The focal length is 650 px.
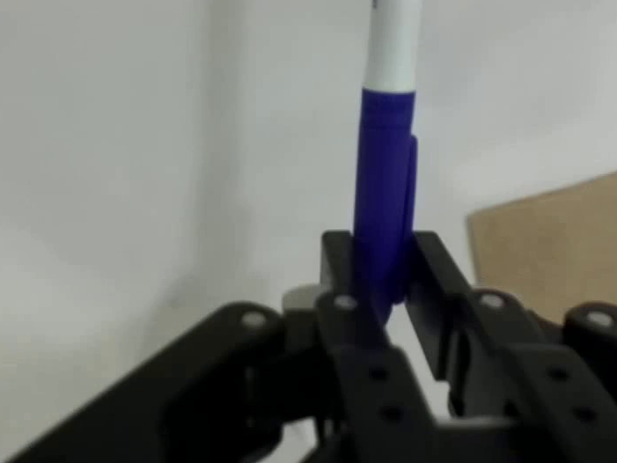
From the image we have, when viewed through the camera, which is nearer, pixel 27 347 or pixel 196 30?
pixel 196 30

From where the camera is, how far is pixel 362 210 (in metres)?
0.152

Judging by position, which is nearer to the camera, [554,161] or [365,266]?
[365,266]

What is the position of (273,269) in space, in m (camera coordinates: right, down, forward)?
(-0.013, 0.014, 0.241)

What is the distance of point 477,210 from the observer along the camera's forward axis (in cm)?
24.3

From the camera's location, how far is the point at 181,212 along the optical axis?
0.736ft

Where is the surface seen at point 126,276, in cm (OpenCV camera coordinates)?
(-6.7, 1.7, 23.2)

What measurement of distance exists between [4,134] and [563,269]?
0.210 meters

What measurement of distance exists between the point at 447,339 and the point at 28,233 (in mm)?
152

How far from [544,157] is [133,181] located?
0.146m

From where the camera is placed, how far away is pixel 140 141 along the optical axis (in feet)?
0.690

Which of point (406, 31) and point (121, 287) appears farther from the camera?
point (121, 287)

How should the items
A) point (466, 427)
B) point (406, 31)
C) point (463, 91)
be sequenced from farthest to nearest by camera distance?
1. point (463, 91)
2. point (406, 31)
3. point (466, 427)

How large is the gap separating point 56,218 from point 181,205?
43mm

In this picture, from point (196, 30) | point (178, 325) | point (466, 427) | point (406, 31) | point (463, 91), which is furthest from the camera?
point (178, 325)

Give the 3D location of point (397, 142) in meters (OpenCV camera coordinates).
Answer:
(0.020, -0.020, 0.145)

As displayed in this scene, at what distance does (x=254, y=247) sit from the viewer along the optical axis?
0.235 metres

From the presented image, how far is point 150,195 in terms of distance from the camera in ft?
0.720

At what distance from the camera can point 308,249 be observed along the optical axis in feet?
0.784

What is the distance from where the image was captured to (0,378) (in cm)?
24.3

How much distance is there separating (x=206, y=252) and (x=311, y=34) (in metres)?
0.085

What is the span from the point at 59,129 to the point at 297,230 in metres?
0.089

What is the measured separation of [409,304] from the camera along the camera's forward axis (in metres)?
0.162
